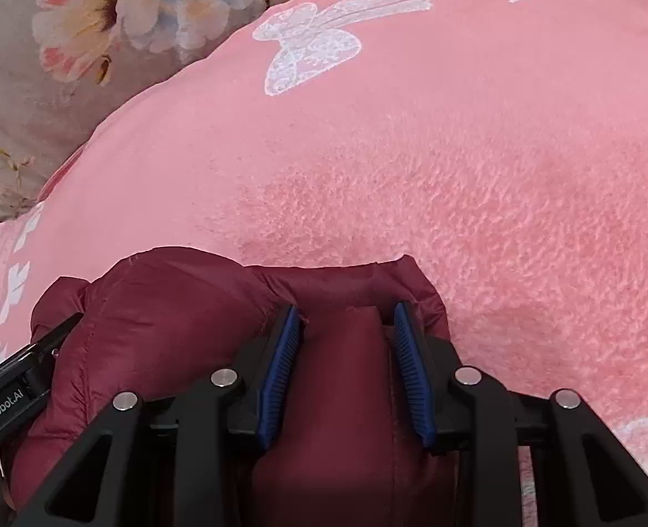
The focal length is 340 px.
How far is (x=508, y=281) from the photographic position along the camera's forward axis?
120 mm

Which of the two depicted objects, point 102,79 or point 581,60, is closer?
point 581,60

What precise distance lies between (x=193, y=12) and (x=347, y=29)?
28.7 centimetres

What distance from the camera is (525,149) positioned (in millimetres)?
147

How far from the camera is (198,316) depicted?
115 mm

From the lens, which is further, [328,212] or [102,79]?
[102,79]

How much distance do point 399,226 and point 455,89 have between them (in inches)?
4.56

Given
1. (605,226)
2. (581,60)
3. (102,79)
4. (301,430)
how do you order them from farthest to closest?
(102,79)
(581,60)
(605,226)
(301,430)

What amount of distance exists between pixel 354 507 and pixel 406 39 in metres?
0.328

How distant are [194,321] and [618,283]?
160 millimetres

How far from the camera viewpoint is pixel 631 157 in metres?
0.113

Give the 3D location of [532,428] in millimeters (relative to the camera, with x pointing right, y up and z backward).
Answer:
(48, -41, -63)

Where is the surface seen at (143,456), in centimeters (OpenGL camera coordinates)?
(-4.1, -4.5, -6.1)

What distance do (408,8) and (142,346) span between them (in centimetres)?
39.5

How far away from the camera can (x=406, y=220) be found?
0.516ft

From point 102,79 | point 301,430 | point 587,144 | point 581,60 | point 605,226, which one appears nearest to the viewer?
point 301,430

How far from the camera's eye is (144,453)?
0.203ft

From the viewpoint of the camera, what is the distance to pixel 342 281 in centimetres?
13.0

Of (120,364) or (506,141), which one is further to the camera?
(506,141)

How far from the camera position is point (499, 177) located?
5.76 inches

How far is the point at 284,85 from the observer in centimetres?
29.3

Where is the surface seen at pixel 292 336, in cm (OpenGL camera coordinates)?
(-1.0, -2.3, -10.4)

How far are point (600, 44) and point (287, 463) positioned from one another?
32.7 centimetres
